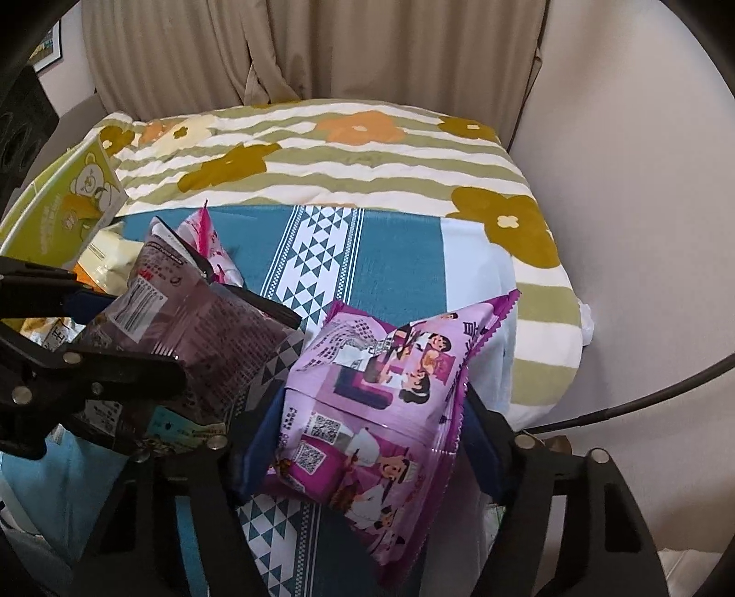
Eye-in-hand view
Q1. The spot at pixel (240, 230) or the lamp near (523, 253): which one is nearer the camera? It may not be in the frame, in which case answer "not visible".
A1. not visible

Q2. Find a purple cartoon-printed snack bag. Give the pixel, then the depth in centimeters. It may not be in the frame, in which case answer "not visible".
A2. (381, 395), 9.5 cm

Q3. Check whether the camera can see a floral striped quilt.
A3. yes

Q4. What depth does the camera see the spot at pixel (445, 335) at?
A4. 10.7 cm

